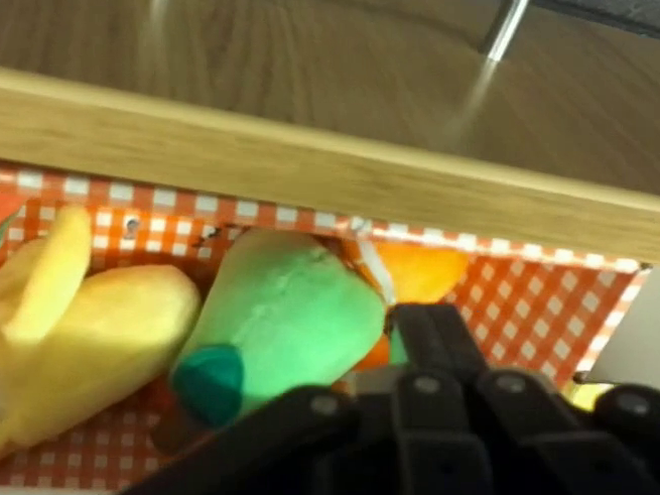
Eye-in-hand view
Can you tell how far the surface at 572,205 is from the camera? 18.1 centimetres
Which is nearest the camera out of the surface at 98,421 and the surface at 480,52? The surface at 480,52
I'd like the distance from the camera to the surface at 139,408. 28.8 centimetres
